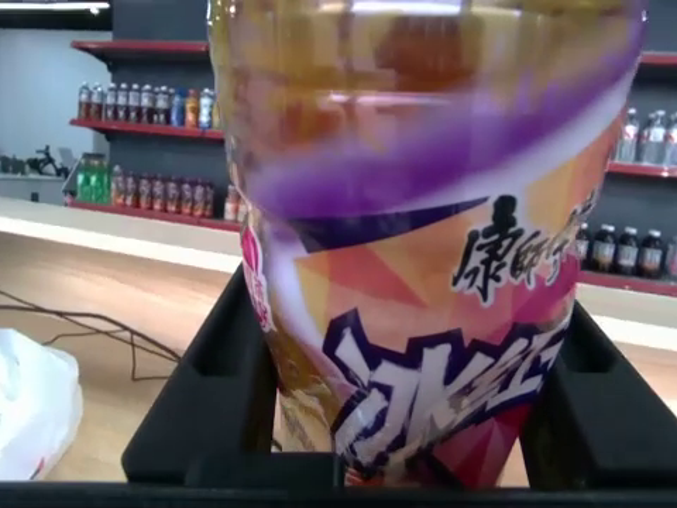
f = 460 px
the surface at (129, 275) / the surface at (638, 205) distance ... 1.808 meters
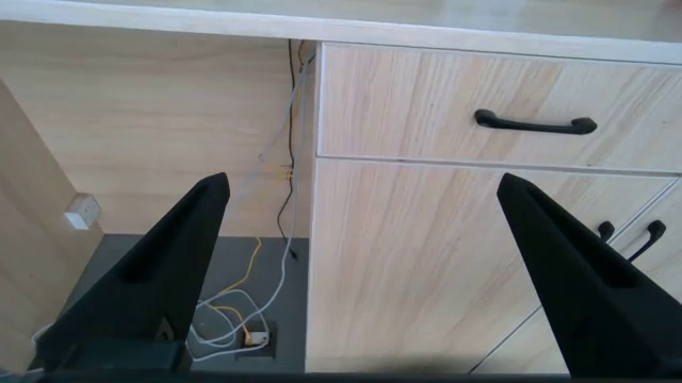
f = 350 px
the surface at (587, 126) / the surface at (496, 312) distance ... 0.440 meters
